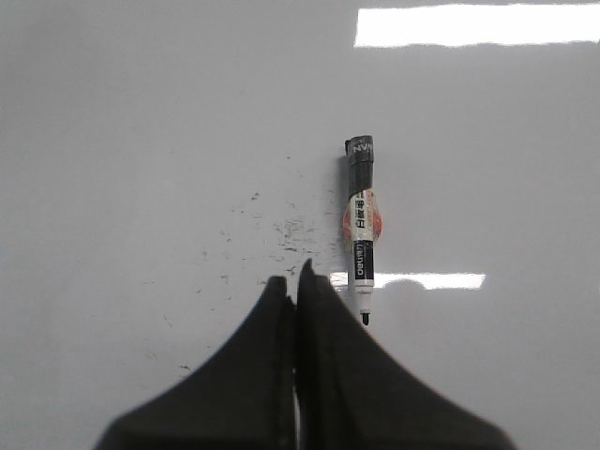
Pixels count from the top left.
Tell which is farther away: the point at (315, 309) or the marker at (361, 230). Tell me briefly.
I think the marker at (361, 230).
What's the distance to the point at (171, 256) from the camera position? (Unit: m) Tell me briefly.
0.346 m from the camera.
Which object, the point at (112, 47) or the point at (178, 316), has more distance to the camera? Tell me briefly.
The more distant is the point at (112, 47).
